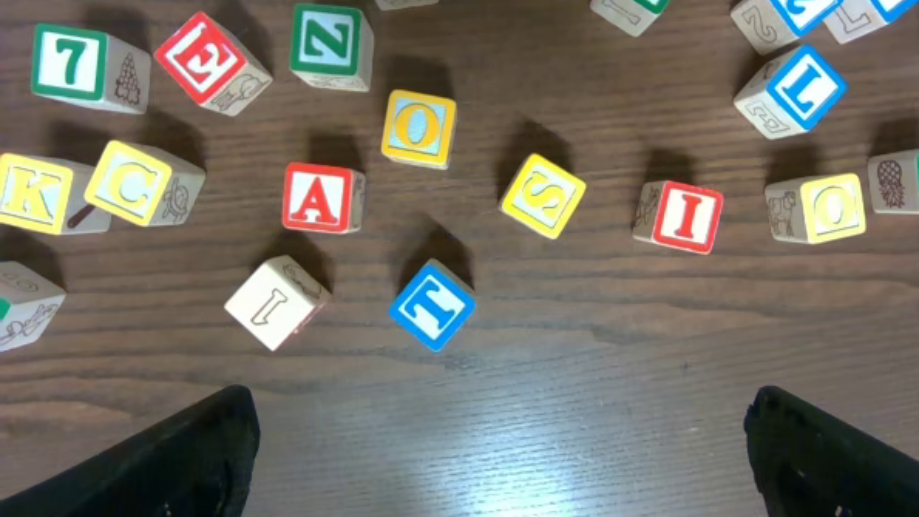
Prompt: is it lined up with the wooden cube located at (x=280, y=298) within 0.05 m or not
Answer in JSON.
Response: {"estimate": false}

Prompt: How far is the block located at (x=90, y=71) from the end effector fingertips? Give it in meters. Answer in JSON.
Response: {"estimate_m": 0.234}

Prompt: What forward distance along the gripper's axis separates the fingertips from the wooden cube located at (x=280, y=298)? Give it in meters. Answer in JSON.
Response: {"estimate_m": 0.117}

